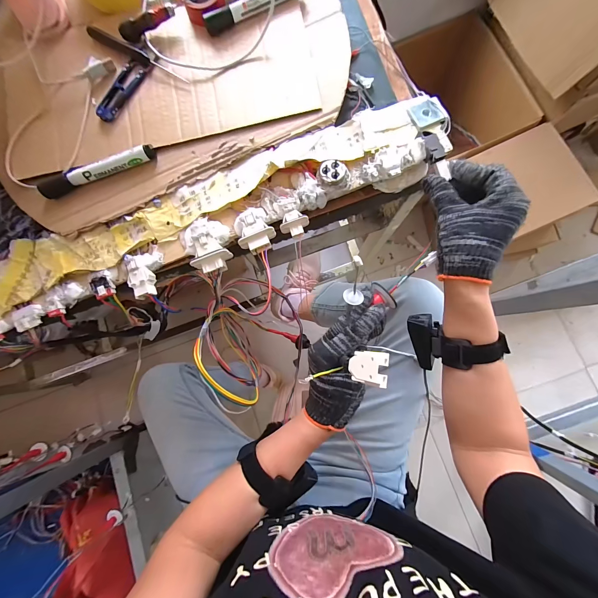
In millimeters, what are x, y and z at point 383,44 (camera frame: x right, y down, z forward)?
(109, -329, 347)

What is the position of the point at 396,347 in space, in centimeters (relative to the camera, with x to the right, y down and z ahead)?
(16.1, 8.0, 44.4)

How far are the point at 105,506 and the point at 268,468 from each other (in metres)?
0.812

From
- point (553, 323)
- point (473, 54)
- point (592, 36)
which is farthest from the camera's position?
point (553, 323)

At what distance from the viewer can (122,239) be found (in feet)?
1.038

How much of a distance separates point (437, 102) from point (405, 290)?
259mm

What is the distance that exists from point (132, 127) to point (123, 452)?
2.547ft

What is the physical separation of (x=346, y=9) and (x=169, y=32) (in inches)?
9.20

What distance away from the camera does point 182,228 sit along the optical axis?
0.315 m

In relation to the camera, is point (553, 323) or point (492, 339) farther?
point (553, 323)

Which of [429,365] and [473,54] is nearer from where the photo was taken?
[429,365]

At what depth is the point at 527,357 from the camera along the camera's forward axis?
107.1 centimetres

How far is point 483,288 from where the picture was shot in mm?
278

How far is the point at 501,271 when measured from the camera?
108.5 centimetres

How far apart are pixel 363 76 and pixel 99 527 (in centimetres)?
120.5

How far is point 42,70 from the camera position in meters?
0.354

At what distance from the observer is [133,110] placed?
336 mm

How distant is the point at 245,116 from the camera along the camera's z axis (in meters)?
0.323

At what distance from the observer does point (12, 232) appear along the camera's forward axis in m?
0.337

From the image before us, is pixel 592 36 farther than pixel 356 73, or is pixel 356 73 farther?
pixel 592 36

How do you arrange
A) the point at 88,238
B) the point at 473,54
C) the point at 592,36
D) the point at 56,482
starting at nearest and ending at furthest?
the point at 88,238 < the point at 56,482 < the point at 592,36 < the point at 473,54

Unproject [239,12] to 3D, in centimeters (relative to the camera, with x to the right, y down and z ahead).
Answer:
(-7.3, -35.0, 32.9)

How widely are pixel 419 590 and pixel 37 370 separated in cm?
129.1
